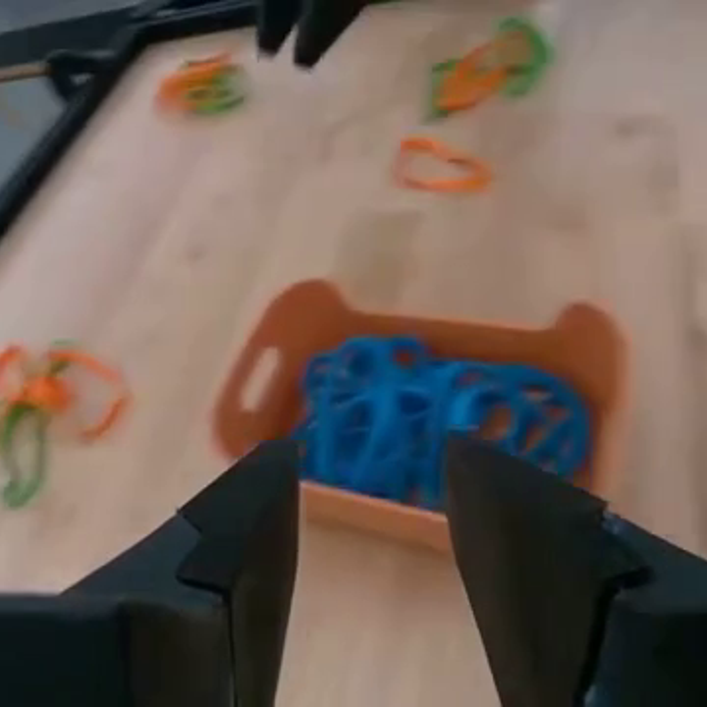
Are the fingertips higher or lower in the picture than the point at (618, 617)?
Higher.
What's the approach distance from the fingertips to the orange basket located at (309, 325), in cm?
19.6 centimetres.
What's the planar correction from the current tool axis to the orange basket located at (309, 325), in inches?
0.5 inches left, 1.3 inches down.
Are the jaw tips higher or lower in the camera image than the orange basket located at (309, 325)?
Lower.
